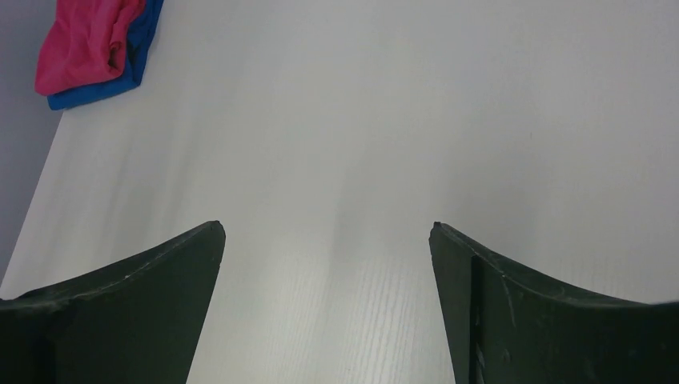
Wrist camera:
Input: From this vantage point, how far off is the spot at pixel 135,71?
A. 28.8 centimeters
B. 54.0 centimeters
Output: B
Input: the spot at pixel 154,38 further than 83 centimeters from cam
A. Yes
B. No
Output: B
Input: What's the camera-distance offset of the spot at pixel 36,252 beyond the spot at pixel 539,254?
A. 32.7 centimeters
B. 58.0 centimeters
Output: A
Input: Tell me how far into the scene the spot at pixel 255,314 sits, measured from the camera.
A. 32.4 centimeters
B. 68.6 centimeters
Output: A
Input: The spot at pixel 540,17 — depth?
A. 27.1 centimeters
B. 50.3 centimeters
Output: A
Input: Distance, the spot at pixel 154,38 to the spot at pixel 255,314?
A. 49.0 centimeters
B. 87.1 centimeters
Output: A
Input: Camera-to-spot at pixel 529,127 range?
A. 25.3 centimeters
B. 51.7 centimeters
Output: A
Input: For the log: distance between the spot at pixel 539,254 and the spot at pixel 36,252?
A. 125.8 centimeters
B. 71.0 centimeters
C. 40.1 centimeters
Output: B
